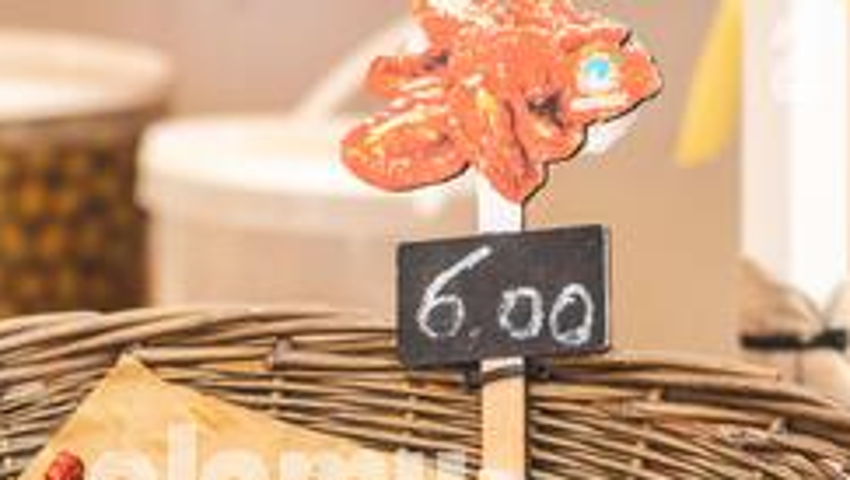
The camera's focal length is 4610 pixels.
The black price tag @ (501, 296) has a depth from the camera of 6.4 ft.
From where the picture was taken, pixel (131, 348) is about 6.8 ft away.
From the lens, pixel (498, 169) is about 6.4 ft away.
